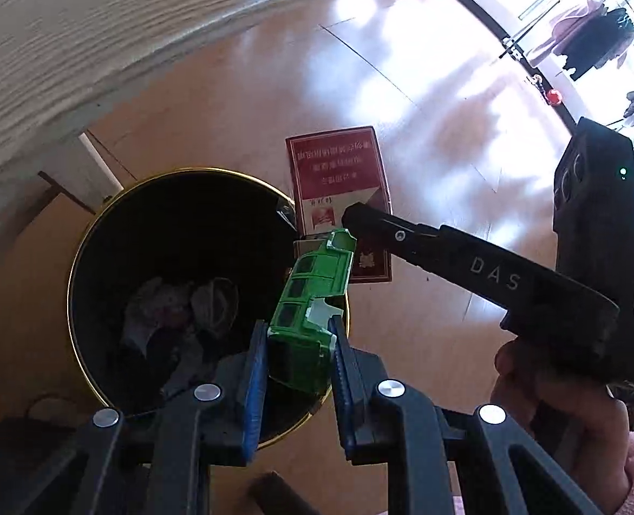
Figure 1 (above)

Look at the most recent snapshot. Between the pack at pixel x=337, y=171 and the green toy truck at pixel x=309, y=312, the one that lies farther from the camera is the pack.
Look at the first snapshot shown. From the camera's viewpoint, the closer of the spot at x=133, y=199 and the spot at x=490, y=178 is the spot at x=133, y=199.
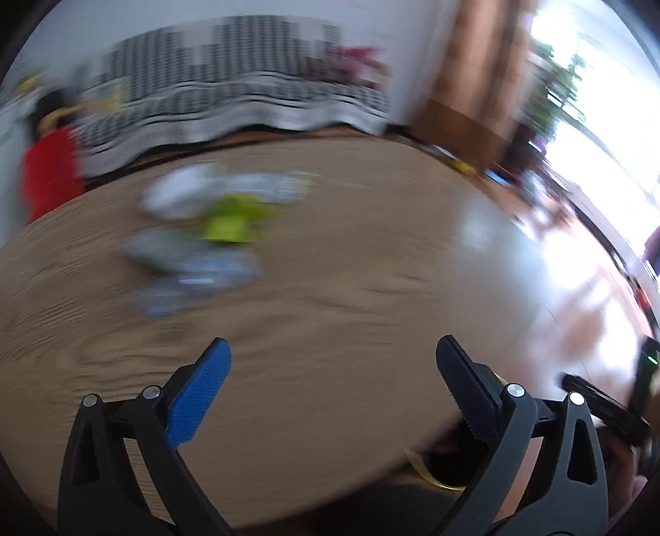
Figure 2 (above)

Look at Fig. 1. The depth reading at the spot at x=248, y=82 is 73.7 centimeters.
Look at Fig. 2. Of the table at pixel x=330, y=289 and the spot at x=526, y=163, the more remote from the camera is the spot at x=526, y=163.
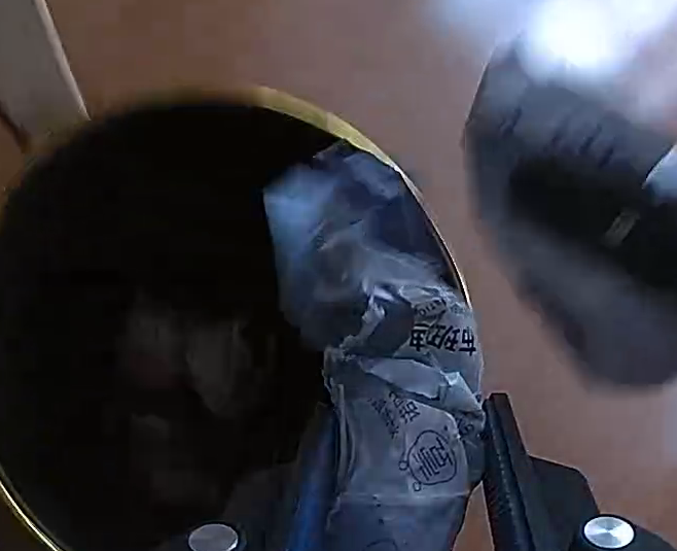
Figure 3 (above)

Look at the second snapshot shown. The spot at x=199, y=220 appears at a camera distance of 31.6 centimeters.
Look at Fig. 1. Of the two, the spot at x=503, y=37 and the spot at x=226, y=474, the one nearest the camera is the spot at x=226, y=474.
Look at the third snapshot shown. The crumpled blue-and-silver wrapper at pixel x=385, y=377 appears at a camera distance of 11.5 centimeters.
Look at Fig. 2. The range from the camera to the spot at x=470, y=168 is 170.7 centimeters.
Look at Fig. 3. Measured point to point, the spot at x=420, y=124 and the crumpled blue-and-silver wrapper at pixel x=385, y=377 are 66.6 centimeters apart.
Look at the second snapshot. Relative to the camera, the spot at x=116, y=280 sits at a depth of 23.2 centimeters.
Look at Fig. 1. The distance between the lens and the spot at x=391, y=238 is 15.6 centimeters.
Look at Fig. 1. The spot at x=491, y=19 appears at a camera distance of 212.2 centimeters.
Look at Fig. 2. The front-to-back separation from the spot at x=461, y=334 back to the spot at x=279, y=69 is 86.2 centimeters.
